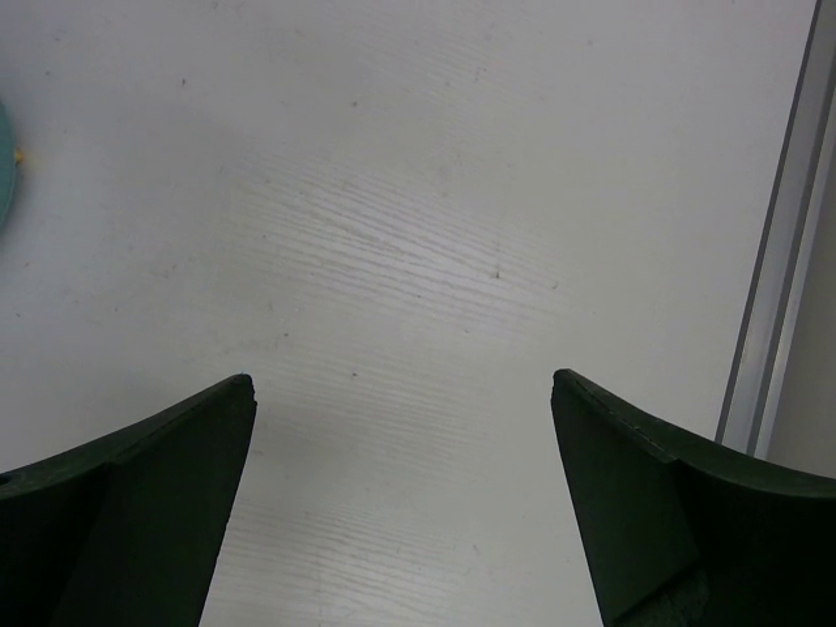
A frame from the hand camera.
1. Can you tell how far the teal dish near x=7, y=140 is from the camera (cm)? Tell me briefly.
The depth is 21.8 centimeters.
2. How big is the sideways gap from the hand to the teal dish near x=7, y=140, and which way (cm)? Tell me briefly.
Roughly 17.1 centimeters left.
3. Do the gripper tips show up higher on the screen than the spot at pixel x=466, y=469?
Yes.
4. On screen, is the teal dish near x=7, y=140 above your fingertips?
Yes.
